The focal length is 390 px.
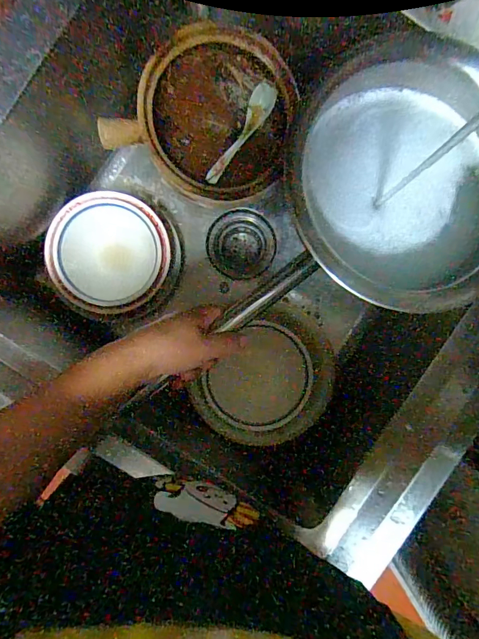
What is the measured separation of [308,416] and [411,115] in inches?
13.86

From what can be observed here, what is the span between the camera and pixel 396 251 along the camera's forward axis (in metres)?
0.45

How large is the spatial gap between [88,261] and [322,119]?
369 millimetres

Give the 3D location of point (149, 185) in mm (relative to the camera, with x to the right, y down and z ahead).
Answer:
(-137, -206, 605)

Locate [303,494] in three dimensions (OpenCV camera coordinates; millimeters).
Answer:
(65, 179, 405)

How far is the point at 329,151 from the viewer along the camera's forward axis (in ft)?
1.45

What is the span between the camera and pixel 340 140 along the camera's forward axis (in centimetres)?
44.1

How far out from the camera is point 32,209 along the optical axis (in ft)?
1.68

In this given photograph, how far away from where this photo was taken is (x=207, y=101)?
57.4 cm

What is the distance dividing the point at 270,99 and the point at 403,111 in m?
0.23

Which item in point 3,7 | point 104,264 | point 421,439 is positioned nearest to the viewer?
point 421,439

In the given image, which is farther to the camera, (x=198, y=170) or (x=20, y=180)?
(x=198, y=170)

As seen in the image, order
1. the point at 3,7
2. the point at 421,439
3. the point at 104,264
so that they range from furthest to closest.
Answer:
the point at 104,264, the point at 3,7, the point at 421,439

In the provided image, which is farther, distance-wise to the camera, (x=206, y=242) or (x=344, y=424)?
(x=206, y=242)

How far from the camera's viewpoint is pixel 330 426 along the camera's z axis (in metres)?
0.44

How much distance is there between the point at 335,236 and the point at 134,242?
313mm

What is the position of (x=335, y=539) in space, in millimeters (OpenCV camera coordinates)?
(98, 225, 404)

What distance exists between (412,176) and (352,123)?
9.0cm

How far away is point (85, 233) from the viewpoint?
0.57m

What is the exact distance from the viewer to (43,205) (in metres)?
0.53

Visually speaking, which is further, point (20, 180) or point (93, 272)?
point (93, 272)

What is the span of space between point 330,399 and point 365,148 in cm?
28.5

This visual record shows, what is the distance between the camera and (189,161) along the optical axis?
587mm
